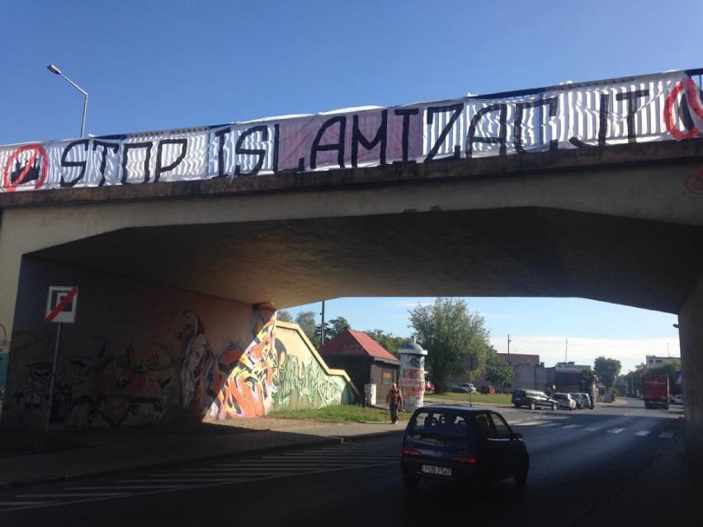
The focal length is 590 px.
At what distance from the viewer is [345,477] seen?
34.3 feet

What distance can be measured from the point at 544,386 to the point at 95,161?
67.6 m

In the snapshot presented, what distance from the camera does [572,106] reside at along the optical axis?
9453mm

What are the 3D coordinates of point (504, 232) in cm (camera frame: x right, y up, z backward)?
(283, 56, -1091)

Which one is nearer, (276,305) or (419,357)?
(276,305)

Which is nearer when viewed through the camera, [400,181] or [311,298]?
[400,181]

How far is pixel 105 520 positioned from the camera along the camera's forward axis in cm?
677

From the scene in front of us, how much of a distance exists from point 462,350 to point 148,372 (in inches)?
1516

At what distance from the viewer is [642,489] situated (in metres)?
10.8

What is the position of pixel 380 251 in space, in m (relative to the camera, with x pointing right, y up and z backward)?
(0.65, 0.26, -13.19)

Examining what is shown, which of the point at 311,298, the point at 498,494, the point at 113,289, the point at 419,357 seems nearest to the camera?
the point at 498,494

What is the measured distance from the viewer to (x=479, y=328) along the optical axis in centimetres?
5206

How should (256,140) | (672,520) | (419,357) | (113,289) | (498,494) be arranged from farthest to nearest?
(419,357) > (113,289) > (256,140) > (498,494) > (672,520)

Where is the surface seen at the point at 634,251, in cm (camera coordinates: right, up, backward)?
(515, 21, -1072)

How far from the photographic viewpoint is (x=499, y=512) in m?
8.12

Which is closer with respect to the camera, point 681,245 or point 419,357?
point 681,245

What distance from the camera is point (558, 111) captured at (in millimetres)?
9531

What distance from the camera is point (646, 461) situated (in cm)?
1543

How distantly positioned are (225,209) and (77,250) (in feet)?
12.7

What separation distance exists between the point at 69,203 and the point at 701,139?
1138 cm

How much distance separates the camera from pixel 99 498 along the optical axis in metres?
7.98

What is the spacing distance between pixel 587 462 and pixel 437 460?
23.7ft

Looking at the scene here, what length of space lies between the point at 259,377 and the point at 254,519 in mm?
14623
